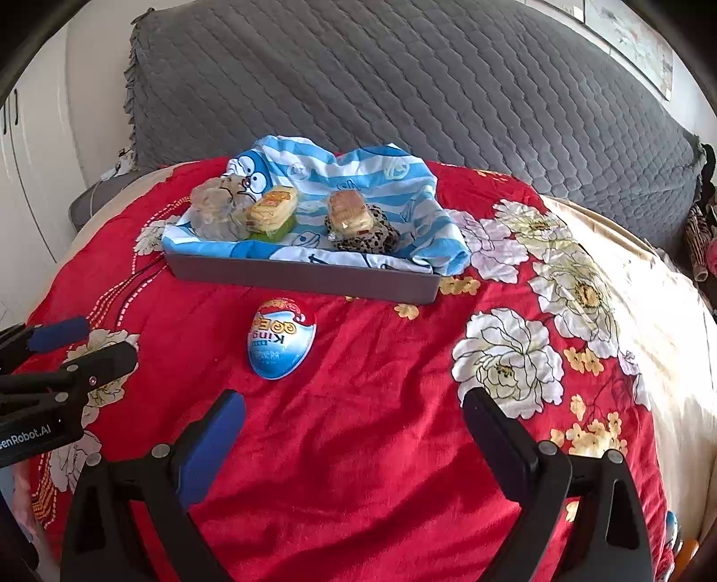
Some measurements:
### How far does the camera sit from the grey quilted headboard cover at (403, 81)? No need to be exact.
Estimated at 443 millimetres.

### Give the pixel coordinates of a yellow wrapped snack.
(272, 211)

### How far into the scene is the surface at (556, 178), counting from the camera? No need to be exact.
Maybe 523 millimetres.

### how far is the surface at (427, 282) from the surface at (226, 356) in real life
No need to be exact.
Estimated: 184 millimetres.

